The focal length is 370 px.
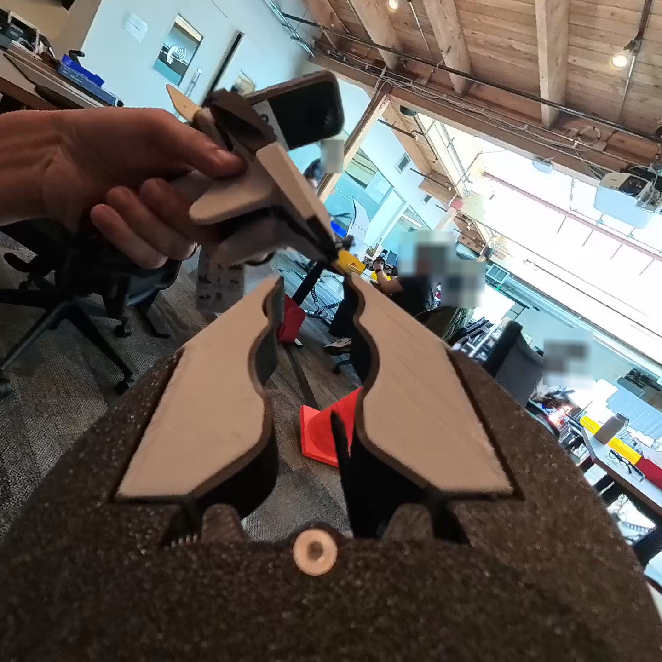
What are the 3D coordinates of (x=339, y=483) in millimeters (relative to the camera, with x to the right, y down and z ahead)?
(36, 710, 1763)

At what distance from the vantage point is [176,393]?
0.268 feet

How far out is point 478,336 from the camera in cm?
414.8

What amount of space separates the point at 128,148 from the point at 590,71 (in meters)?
4.87

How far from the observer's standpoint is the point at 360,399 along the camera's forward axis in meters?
0.08

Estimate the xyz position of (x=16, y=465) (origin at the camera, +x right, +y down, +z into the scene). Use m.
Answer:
(-0.819, 0.348, 0.953)

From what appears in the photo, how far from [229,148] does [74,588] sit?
0.710 feet

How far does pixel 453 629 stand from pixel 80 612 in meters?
0.05

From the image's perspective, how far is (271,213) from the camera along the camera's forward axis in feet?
0.70

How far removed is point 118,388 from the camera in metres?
1.36

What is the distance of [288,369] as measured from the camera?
8.127 ft

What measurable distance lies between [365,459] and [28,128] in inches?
11.32

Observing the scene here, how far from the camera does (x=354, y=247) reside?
3278mm

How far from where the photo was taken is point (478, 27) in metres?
3.95

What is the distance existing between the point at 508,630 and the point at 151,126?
0.25m

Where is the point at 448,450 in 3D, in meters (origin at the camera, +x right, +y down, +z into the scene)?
(0.022, 0.022, 0.071)

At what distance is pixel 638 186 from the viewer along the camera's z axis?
335.0 cm
